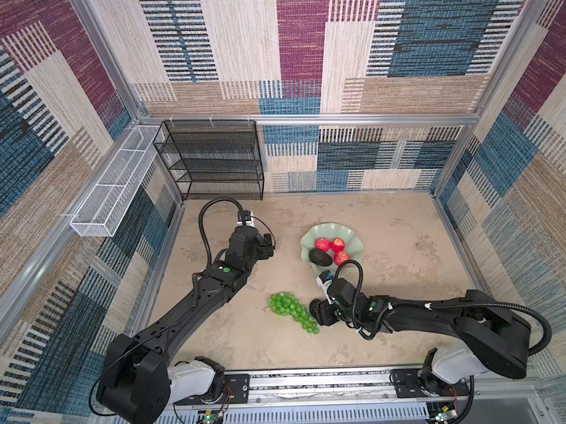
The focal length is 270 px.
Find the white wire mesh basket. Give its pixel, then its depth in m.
(99, 215), 0.713 m
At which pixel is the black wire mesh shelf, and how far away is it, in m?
(206, 160), 1.121 m
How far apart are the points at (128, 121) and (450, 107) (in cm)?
113.1
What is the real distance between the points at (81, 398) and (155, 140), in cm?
74.9
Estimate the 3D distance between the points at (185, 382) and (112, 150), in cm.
69.7
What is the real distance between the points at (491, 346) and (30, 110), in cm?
99.5
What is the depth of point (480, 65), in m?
0.854
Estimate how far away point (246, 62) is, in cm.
83.0
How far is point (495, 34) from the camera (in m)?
0.785
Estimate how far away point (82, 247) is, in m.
0.714
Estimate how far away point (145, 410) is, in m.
0.402
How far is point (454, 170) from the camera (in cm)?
113.6
